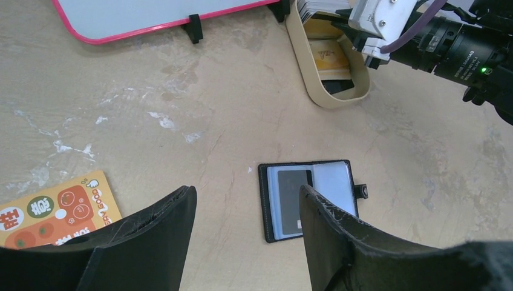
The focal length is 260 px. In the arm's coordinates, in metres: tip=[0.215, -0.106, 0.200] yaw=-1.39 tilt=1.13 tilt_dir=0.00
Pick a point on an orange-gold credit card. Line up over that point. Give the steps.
Orange-gold credit card: at (70, 209)
Spot straight below the gripper: (197, 206)
Error right in the picture ≈ -0.130 m
Error up in the picture ≈ -0.007 m
Picture right, in the arm's axes = (cos(yaw), sin(yaw)) = (cos(-1.39), sin(-1.39)) = (0.180, -0.984)
Picture up, in the arm's axes = (-sin(yaw), cos(yaw)) = (0.984, 0.180)
Move = error right · picture right + error up · picture up = -0.130 · (0.180, -0.984) + (-0.007) · (0.984, 0.180) = (-0.030, 0.127) m
Target = tip + move = (0.215, -0.106) + (-0.030, 0.127) = (0.185, 0.021) m
Distance to move = √((-0.030)² + 0.127²) = 0.130 m
Already lined up (within 0.02 m)? 0.130 ≥ 0.02, so no
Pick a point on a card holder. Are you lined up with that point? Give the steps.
Card holder: at (326, 175)
Spot straight below the gripper: (197, 206)
Error right in the picture ≈ 0.184 m
Error up in the picture ≈ 0.048 m
Picture right, in the arm's axes = (cos(yaw), sin(yaw)) = (cos(-1.39), sin(-1.39)) = (0.180, -0.984)
Picture up, in the arm's axes = (-sin(yaw), cos(yaw)) = (0.984, 0.180)
Move = error right · picture right + error up · picture up = 0.184 · (0.180, -0.984) + 0.048 · (0.984, 0.180) = (0.080, -0.172) m
Target = tip + move = (0.215, -0.106) + (0.080, -0.172) = (0.295, -0.278) m
Distance to move = √(0.080² + (-0.172)²) = 0.190 m
Lined up (within 0.02 m)? 0.190 ≥ 0.02, so no
